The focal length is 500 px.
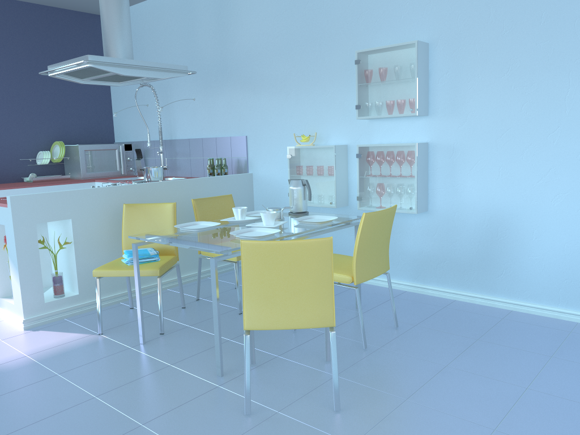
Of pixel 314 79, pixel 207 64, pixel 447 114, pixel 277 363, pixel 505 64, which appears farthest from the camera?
pixel 207 64

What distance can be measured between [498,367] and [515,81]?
1.61 meters

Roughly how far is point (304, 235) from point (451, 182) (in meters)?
1.12

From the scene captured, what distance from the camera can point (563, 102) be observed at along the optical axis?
8.94 ft

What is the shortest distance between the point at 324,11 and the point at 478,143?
1504mm

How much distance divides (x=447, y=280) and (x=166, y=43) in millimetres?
3456

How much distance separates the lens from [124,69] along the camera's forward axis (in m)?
3.40

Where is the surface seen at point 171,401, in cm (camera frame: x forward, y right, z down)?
(210, -50, 77)

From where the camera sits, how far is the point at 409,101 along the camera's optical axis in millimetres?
3143

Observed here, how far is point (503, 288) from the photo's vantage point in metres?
3.07

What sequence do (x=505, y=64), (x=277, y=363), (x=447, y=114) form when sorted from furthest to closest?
(x=447, y=114)
(x=505, y=64)
(x=277, y=363)

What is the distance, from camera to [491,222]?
10.1ft

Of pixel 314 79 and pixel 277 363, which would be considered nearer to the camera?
pixel 277 363

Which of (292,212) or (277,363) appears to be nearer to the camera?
(277,363)

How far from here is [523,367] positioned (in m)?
2.29

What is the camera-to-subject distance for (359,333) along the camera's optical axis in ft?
9.07

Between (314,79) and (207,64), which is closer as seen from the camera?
(314,79)

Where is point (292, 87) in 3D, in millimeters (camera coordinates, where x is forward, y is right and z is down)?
(3940, 20, -1020)

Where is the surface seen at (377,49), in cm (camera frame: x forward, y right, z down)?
(324, 56, -108)

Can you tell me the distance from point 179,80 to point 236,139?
98cm

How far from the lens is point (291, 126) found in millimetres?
4000

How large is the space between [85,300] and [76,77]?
5.38 ft

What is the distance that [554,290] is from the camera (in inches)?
113
